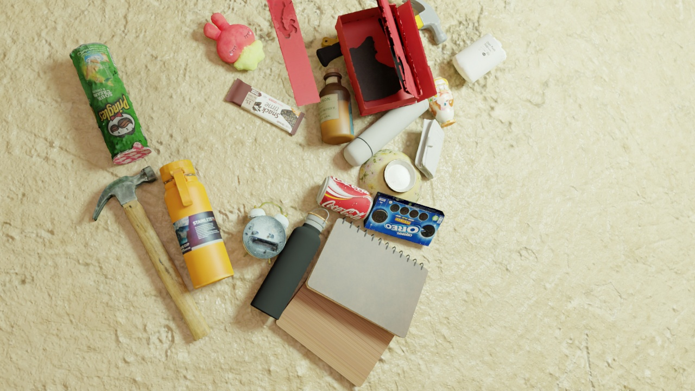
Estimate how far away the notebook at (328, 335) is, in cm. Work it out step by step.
Edges: (289, 303), (377, 361)
Actual span parallel to the image plane ≈ 20.9 cm
Span in the image = √((377 − 289)² + (361 − 303)²) = 105 px
Focal length ≈ 500 px
Distance from the camera = focal length × actual span / span in the image = 500 × 20.9 / 105 = 99.5 cm
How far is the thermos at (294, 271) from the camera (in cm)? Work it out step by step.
Edges: (323, 208), (264, 313)
Actual span parallel to the image plane ≈ 23.4 cm
Span in the image = √((323 − 264)² + (313 − 208)²) = 120 px
Distance from the camera = focal length × actual span / span in the image = 500 × 23.4 / 120 = 97.5 cm
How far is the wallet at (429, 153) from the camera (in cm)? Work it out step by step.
Edges: (436, 120), (423, 174)
Actual span parallel to the image plane ≈ 12.1 cm
Span in the image = √((436 − 423)² + (174 − 120)²) = 56 px
Distance from the camera = focal length × actual span / span in the image = 500 × 12.1 / 56 = 108.0 cm
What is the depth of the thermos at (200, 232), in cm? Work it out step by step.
Edges: (173, 161), (214, 282)
Actual span parallel to the image plane ≈ 23.5 cm
Span in the image = √((214 − 173)² + (282 − 161)²) = 128 px
Distance from the camera = focal length × actual span / span in the image = 500 × 23.5 / 128 = 91.8 cm
